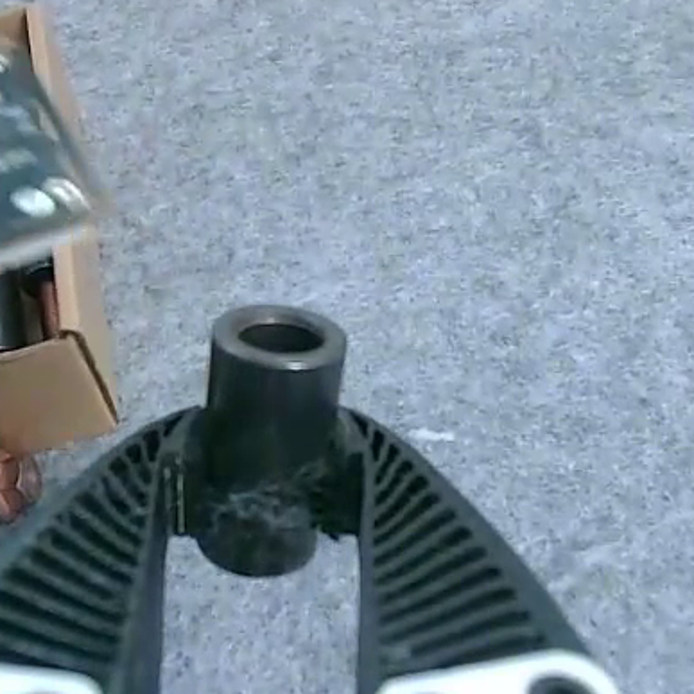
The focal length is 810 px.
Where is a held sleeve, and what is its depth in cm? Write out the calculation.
Position in the image: (277, 418)
Endpoints: (202, 426), (344, 458)
Span in pixels = sqrt((344 - 202)^2 + (458 - 426)^2) = 146 px
Actual span ≈ 2.0 cm
Distance = focal length * actual span / span in pixels = 810 * 2.0 / 146 = 11.1 cm
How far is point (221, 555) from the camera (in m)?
0.111
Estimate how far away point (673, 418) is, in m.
0.236
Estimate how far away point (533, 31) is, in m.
0.354
